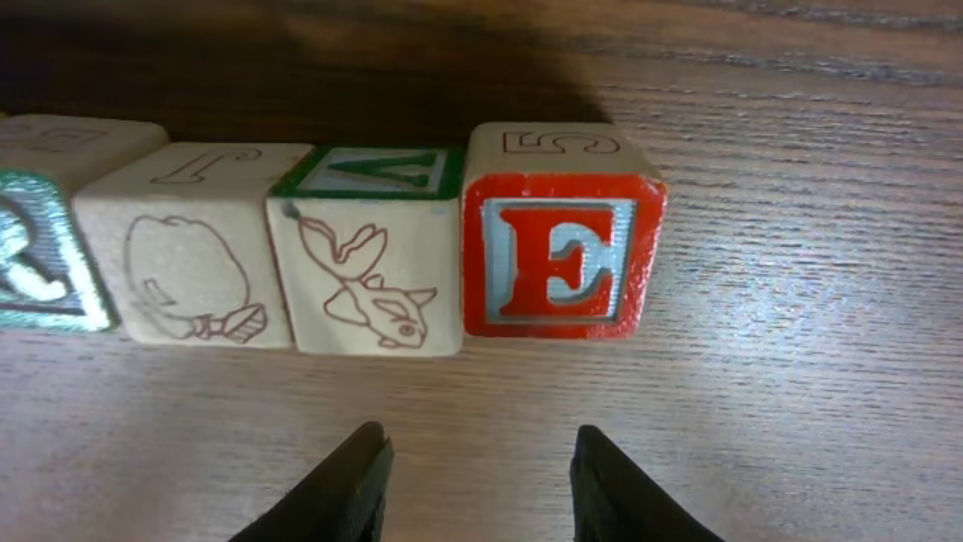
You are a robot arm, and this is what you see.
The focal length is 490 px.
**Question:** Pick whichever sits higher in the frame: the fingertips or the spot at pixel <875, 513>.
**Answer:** the fingertips

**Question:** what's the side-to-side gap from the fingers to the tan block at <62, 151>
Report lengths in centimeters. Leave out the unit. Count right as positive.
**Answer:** -6.9

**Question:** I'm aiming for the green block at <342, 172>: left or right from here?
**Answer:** left

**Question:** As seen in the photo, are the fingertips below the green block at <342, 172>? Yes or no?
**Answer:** yes

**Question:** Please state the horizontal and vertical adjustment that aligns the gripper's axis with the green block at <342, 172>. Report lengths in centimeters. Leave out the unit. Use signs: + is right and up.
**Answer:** [-2.3, 5.2]

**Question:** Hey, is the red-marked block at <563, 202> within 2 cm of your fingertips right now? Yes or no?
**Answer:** no

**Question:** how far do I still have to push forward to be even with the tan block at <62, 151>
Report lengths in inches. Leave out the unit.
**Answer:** 0.3

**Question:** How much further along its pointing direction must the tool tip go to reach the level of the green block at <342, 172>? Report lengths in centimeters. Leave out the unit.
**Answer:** 1.1

